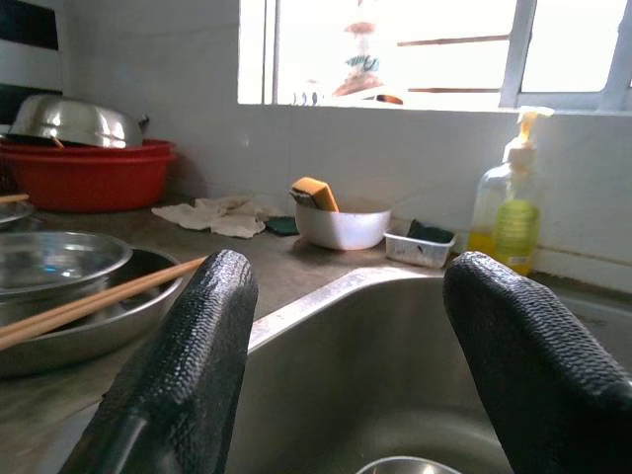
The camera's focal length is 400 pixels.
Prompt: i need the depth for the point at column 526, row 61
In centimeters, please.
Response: Looking through the camera, the point at column 526, row 61 is about 53.7 centimeters away.

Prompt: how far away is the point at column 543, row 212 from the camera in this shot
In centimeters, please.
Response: The distance between the lens and the point at column 543, row 212 is 47.1 centimeters.

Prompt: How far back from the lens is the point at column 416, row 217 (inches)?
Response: Measured from the camera, the point at column 416, row 217 is 22.0 inches away.

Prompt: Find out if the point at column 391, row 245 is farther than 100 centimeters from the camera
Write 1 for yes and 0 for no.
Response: 0

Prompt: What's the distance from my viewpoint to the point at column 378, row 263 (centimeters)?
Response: The point at column 378, row 263 is at a depth of 48.7 centimeters.

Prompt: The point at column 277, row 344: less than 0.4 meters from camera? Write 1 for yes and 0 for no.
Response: 1

